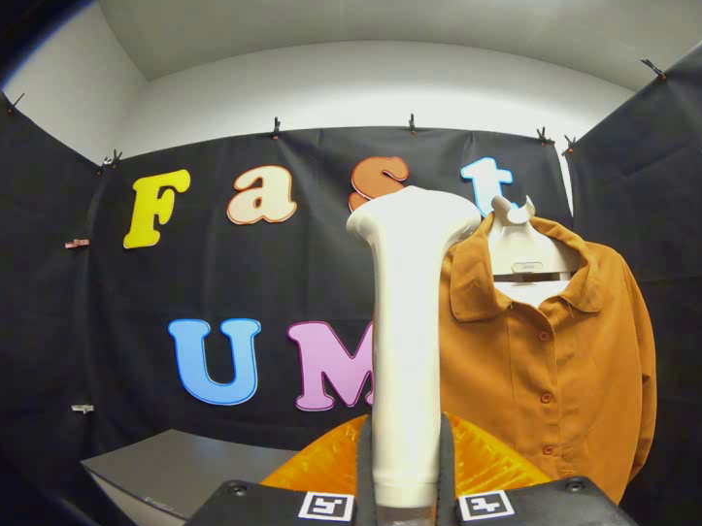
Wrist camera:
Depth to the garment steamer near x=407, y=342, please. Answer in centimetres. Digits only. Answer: 12.9
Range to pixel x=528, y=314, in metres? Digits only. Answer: 0.342
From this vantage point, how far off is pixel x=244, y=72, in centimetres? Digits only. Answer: 121.8
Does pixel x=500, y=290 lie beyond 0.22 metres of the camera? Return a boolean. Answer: True
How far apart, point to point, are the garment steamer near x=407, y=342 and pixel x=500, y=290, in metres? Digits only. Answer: 0.295
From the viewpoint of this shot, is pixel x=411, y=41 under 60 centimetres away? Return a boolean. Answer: False
